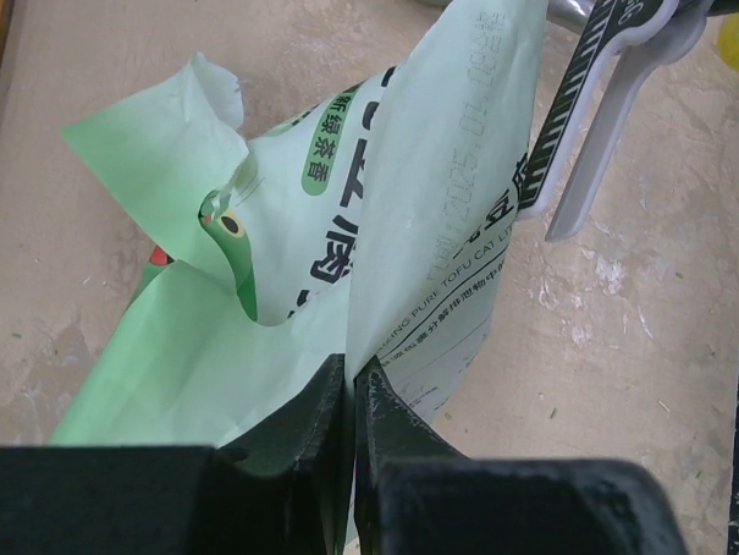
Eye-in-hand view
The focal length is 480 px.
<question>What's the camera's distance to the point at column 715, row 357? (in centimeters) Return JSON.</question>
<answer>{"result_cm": 29.7}</answer>
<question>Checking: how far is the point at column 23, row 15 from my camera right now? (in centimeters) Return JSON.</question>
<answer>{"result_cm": 34.5}</answer>
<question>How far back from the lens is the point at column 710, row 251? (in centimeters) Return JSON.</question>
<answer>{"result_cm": 30.4}</answer>
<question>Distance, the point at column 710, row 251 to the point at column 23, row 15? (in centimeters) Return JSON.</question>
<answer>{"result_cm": 50.3}</answer>
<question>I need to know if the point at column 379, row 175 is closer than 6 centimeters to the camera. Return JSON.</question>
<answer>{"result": false}</answer>
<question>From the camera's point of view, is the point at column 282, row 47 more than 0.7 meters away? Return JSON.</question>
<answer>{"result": false}</answer>
